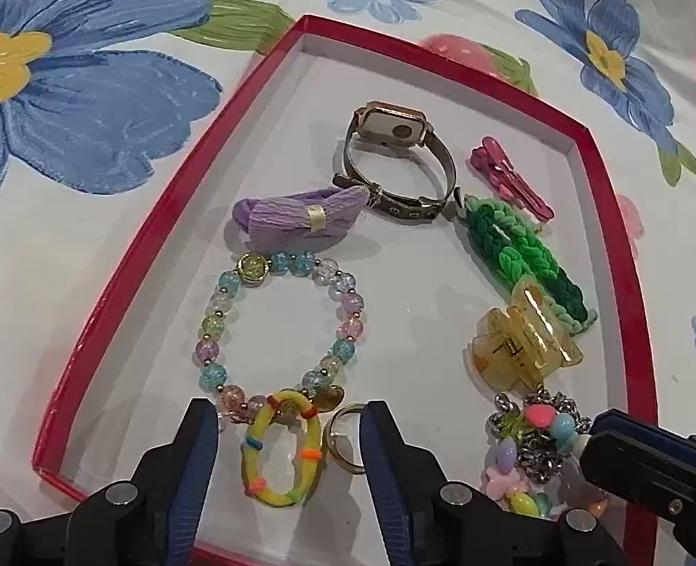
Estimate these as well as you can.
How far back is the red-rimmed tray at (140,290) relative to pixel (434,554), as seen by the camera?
2.5 inches.

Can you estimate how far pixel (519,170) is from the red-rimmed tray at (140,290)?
8.8 inches.

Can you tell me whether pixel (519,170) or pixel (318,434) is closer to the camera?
Pixel (318,434).

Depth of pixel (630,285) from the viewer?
7.5 inches.

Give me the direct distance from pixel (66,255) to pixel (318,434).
4.2 inches.

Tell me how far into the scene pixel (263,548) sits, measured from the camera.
4.3 inches.

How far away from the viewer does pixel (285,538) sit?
4.5 inches.

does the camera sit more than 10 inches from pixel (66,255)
No.

